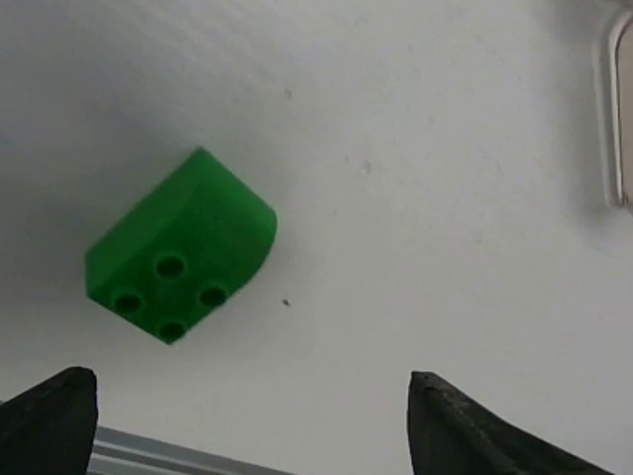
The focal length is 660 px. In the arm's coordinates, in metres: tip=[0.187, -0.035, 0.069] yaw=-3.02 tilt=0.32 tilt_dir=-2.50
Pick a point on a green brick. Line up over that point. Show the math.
Green brick: at (182, 247)
Where the gripper would land: (214, 282)
Gap right in the picture ~ -0.008 m
Gap up in the picture ~ 0.012 m
Picture right, in the arm's axes = (cos(yaw), sin(yaw)) = (cos(-3.02), sin(-3.02)) = (-0.993, -0.121)
Picture up, in the arm's axes = (-sin(yaw), cos(yaw)) = (0.121, -0.993)
Move = gap right * picture right + gap up * picture up = -0.008 * (-0.993, -0.121) + 0.012 * (0.121, -0.993) = (0.009, -0.011) m
Target = tip + move = (0.187, -0.035) + (0.009, -0.011) = (0.196, -0.046) m
Distance to move = sqrt(0.009**2 + (-0.011)**2) = 0.014 m
Lined up already (within 0.02 m)? 0.014 < 0.02, so yes
